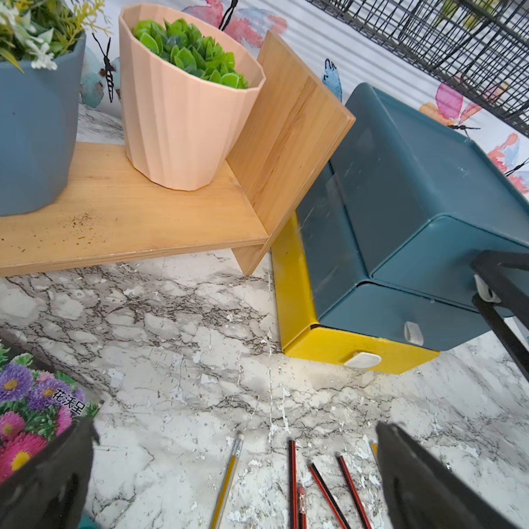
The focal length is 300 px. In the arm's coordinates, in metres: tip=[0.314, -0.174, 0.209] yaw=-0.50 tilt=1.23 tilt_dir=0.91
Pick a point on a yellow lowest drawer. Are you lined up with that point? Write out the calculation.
Yellow lowest drawer: at (315, 342)
Going straight down, the gripper lands at: (131, 504)
Gap right in the image ≈ 0.157 m
Gap up in the image ≈ 0.134 m
Image right, in the arm's axes = (cos(yaw), sin(yaw)) = (cos(-0.50), sin(-0.50)) = (0.878, -0.479)
Image up, in the arm's axes = (-sin(yaw), cos(yaw)) = (0.479, 0.878)
Move = gap right × image right + gap up × image up = 0.157 × (0.878, -0.479) + 0.134 × (0.479, 0.878) = (0.202, 0.042) m
Target = tip + move = (0.314, -0.174) + (0.202, 0.042) = (0.516, -0.132) m
Distance to move = √(0.202² + 0.042²) = 0.206 m
Lined up (within 0.02 m)? 0.206 ≥ 0.02, so no
